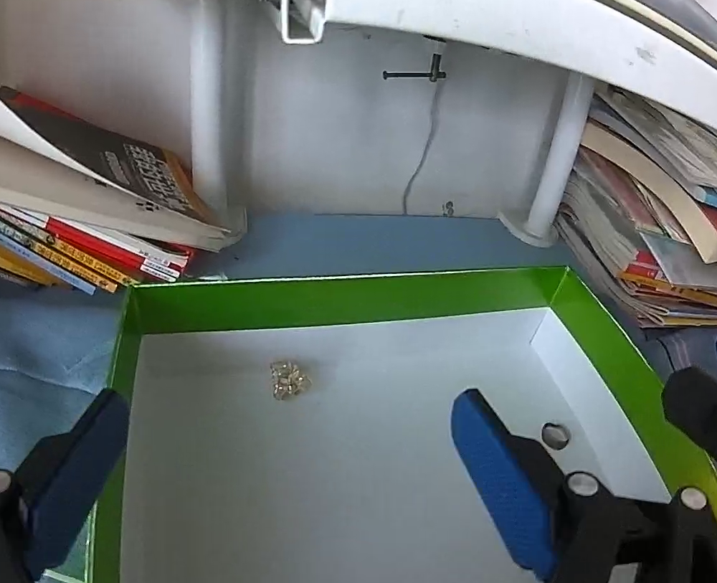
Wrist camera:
(1) If I'm looking through this camera, how far away is the point at (518, 316)?
1: 15cm
2: 56cm
3: 29cm
Solution: 3
(2) depth from camera for the point at (61, 474)
1: 6cm
2: 22cm
3: 40cm
4: 12cm
Solution: 1
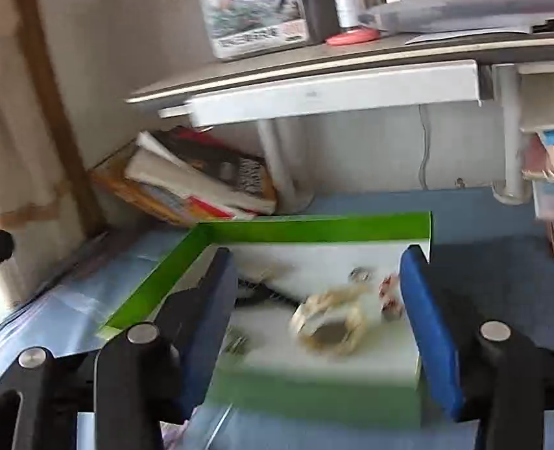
(3) If I'm looking through this camera, how far away is the point at (422, 118)?
1: 54cm
2: 32cm
Solution: 1
(4) depth from camera for the point at (237, 243)
1: 49cm
2: 73cm
Solution: 1
